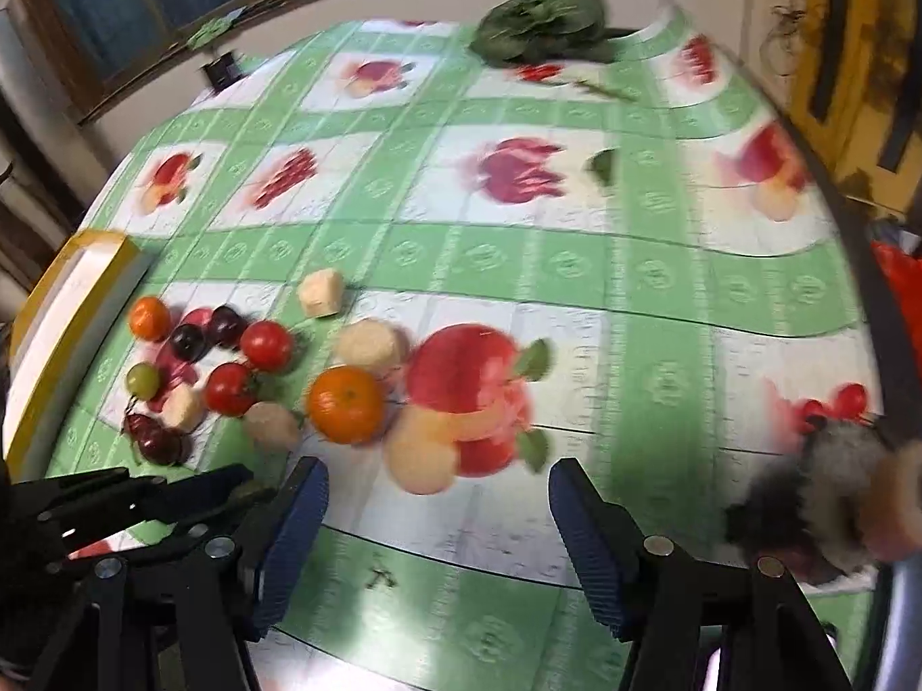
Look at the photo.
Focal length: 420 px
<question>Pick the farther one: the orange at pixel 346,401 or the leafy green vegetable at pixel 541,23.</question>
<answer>the leafy green vegetable</answer>
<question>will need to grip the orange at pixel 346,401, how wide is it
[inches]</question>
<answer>1.4 inches</answer>
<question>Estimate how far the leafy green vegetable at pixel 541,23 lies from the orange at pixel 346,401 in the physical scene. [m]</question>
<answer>0.443 metres</answer>
